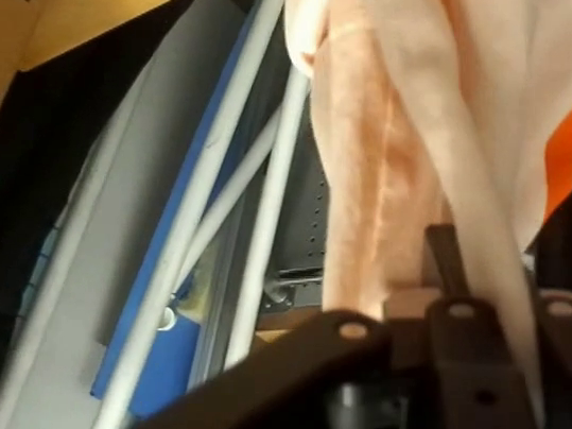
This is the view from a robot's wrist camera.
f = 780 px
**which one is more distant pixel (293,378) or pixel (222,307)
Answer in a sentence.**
Pixel (222,307) is further.

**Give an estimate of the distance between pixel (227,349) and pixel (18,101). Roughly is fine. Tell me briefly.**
About 50 cm apart.

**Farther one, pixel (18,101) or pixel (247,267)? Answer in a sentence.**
Pixel (247,267) is more distant.

